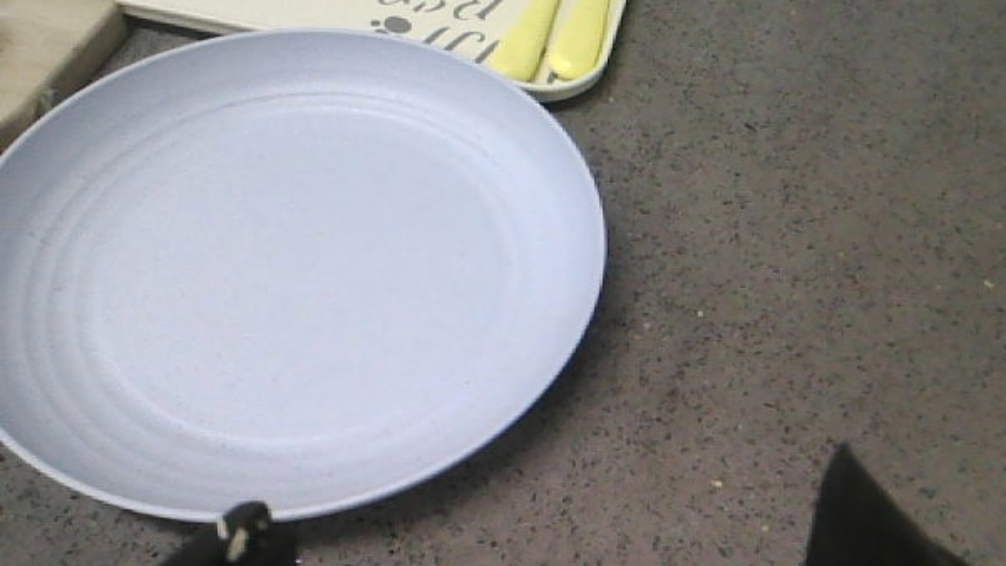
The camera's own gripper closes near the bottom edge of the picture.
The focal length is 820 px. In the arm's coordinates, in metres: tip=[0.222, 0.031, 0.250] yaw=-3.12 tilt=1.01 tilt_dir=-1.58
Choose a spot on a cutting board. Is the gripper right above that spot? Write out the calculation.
Cutting board: at (57, 34)
Where the gripper would land: below the image
Error right in the image ≈ -0.208 m
Error up in the image ≈ 0.283 m
Image right, in the arm's axes = (cos(yaw), sin(yaw)) = (cos(-3.12), sin(-3.12)) = (-1.000, -0.022)
Image up, in the arm's axes = (-sin(yaw), cos(yaw)) = (0.022, -1.000)
Move = error right × image right + error up × image up = -0.208 × (-1.000, -0.022) + 0.283 × (0.022, -1.000) = (0.214, -0.278) m
Target = tip + move = (0.222, 0.031) + (0.214, -0.278) = (0.436, -0.247) m
Length of the move = √(0.214² + (-0.278)²) = 0.351 m
Lined up (within 0.02 m)? 0.351 ≥ 0.02, so no
